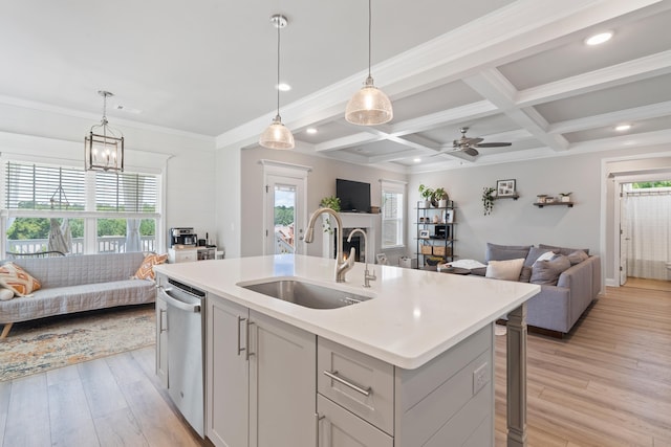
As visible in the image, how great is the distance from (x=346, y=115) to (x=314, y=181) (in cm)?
395

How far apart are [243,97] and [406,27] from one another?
214 centimetres

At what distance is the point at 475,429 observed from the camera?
1.25m

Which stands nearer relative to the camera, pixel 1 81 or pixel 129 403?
pixel 129 403

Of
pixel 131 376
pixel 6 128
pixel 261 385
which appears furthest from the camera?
pixel 6 128

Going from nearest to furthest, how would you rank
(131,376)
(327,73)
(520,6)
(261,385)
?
(261,385) < (520,6) < (131,376) < (327,73)

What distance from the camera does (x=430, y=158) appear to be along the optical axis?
704cm

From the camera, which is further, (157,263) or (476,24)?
(157,263)

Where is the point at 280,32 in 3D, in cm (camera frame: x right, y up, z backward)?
(-43, 149, -249)

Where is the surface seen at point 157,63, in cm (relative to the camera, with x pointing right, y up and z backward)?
(-166, 150, -298)

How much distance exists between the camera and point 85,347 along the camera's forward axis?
10.2 feet

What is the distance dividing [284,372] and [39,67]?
3.85m

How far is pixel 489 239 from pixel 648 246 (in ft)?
11.2

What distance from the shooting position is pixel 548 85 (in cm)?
317

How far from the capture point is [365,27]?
2395 mm

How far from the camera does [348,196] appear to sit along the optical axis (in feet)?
21.4

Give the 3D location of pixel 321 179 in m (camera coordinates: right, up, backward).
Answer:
(-0.27, 0.85, -6.15)

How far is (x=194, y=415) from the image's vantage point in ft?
5.96

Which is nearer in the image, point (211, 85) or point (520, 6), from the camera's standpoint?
point (520, 6)

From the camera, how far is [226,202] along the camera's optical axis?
5.25m

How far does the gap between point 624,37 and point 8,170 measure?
6.38 m

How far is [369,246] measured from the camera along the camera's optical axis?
710 cm

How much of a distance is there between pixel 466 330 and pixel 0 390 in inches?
129
